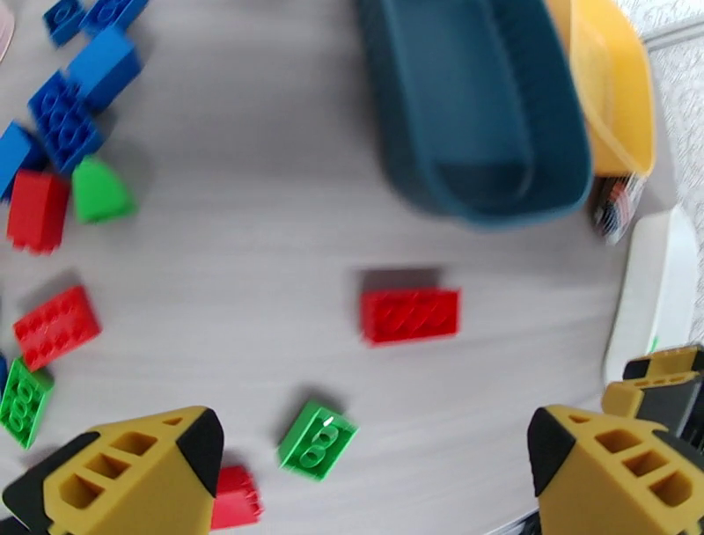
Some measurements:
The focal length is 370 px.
So how far is the green brick near (317,437) from the dark teal container near (476,106) in mm? Roughly is fine.
271
So how far is the red brick near (410,315) from point (297,29) in mm? Roughly is fine.
212
So how far is the white container near (660,282) from the yellow container near (616,87) in mm? Roughly is fine.
253
